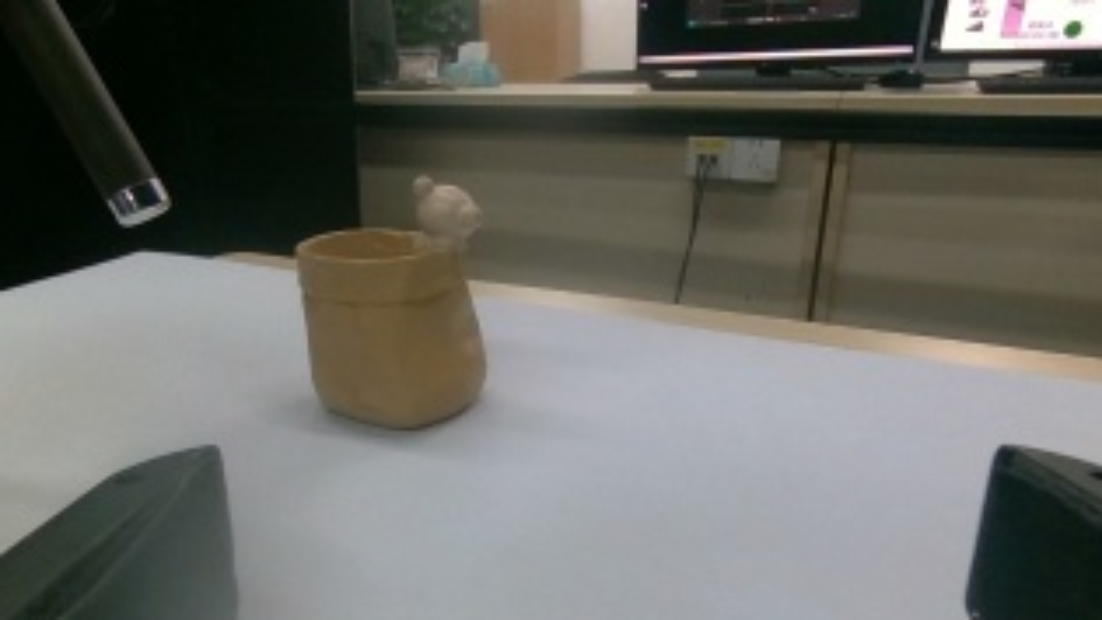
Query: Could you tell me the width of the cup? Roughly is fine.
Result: 7 cm.
